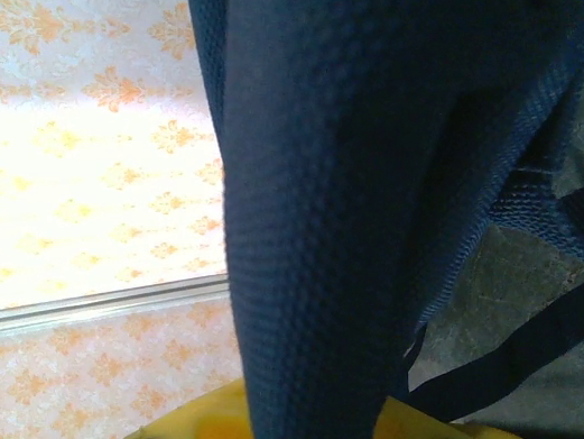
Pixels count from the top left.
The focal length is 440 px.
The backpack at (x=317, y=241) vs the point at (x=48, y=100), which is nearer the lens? backpack at (x=317, y=241)
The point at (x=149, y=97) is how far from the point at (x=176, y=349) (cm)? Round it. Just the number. 53
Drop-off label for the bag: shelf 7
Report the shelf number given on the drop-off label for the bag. Shelf 7
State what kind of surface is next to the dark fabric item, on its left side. A pale surface with an orange floral pattern is to the left of the dark fabric item.
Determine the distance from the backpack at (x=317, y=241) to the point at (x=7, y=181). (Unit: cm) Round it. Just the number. 57
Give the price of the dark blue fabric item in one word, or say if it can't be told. Unknown
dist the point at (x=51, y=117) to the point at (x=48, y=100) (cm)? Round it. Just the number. 2
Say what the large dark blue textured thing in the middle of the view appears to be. It appears to be a fabric bag or backpack with straps.
